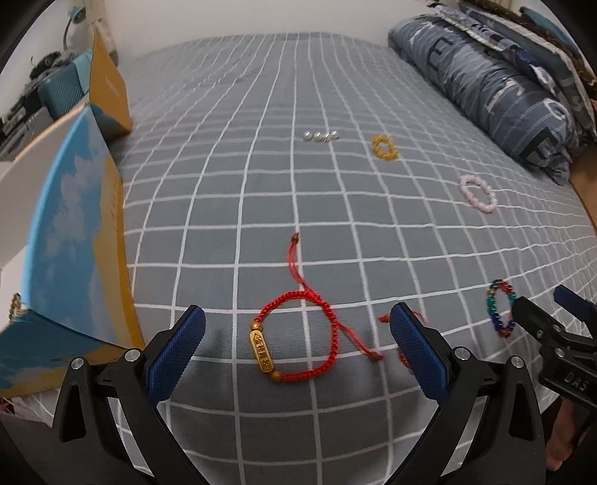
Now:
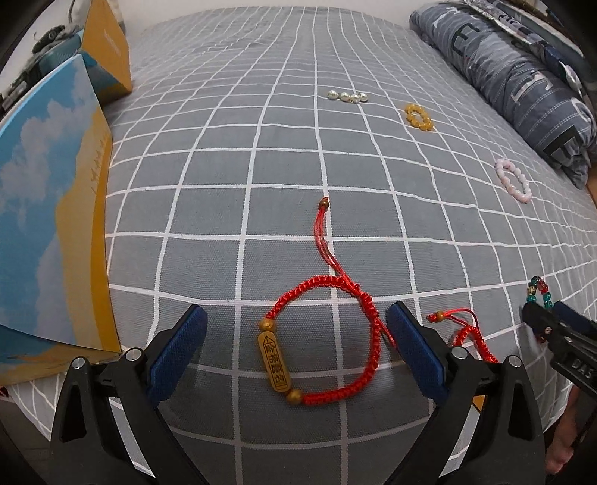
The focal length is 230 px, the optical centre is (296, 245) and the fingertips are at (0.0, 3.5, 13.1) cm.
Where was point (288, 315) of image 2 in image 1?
[271, 319]
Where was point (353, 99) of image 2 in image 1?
[325, 138]
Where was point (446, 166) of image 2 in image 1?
[405, 192]
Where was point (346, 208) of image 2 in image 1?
[312, 239]
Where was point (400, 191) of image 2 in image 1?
[358, 221]
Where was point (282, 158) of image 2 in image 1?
[263, 201]
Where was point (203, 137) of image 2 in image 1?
[200, 184]
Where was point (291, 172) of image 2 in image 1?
[271, 213]
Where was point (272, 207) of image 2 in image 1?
[257, 242]
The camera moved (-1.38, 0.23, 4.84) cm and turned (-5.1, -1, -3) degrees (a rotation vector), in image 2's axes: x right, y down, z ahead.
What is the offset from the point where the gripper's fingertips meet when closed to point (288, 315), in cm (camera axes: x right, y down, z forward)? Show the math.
Same point in image 1: (271, 319)
Lens distortion: small
With the camera's turn undone = (271, 319) rotated by (5.1, 1, 3) degrees = (272, 296)
Parallax in y = 296 − 315 = -19 px
Pixels from centre = 296 − 245 = 51 px
Depth = (focal length × move down − pixels from centre × move ahead) ÷ parallax = (230 × 0.23 − 51 × 4.84) ÷ (-19) = (52.9 − 246.84) ÷ (-19) = -193.94 ÷ (-19) = 10.2 cm
Right of the camera = (x − centre x) × depth ÷ focal length = (288 − 296) × 10.2 ÷ 230 = -0.4 cm
Down from the camera = (y − centre y) × depth ÷ focal length = (315 − 245) × 10.2 ÷ 230 = 3.1 cm
From the fingertips = (right, down, depth) − fingertips = (-0.4, 3.1, 10.2) − (0.0, 3.5, 13.1) = (-0.4, -0.4, -2.9) cm
Between the fingers? maybe
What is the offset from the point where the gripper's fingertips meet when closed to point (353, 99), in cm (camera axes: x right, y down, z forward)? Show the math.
Same point in image 1: (325, 138)
Lens distortion: too large to triangulate
Depth ≈ 22.0 cm
Right of the camera ≈ 6.6 cm
Down from the camera ≈ -16.8 cm
From the fingertips = (right, down, depth) − fingertips = (6.6, -16.8, 22.0) − (0.0, 3.5, 13.1) = (6.6, -20.3, 8.9) cm
Between the fingers? no
